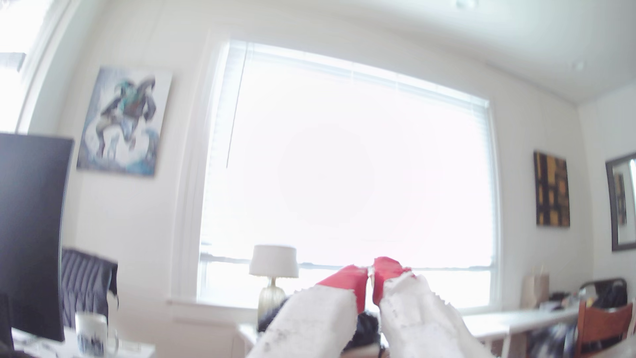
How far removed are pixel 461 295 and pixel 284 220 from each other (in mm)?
1111

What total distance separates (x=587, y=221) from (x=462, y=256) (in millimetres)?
1425

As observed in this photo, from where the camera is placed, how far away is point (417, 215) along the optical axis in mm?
2143

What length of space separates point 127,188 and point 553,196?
2.697 m

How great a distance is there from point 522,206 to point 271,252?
1.730 metres

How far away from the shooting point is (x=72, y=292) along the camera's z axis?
975 mm

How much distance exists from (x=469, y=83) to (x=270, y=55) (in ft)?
4.169

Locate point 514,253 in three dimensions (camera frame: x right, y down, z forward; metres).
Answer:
(1.152, 0.425, 2.354)

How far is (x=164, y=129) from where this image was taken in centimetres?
172.4

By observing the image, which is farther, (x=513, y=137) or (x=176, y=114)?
(x=513, y=137)

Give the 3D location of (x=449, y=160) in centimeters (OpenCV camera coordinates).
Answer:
(66.1, -15.4, 227.7)

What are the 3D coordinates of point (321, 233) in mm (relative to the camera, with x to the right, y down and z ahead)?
(-61, 220, 1943)

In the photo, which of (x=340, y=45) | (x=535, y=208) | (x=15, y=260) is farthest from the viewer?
(x=535, y=208)

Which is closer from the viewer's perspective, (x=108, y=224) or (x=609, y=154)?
(x=108, y=224)

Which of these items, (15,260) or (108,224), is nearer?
(15,260)

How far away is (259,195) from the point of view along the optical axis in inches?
73.40

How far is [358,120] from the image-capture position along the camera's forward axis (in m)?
2.115

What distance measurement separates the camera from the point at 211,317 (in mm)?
1662

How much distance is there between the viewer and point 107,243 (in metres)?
1.552

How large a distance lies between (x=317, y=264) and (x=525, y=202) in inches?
58.20

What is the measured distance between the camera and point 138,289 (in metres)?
1.570

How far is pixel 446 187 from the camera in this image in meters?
2.241

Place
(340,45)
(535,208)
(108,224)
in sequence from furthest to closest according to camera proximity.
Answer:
1. (535,208)
2. (340,45)
3. (108,224)
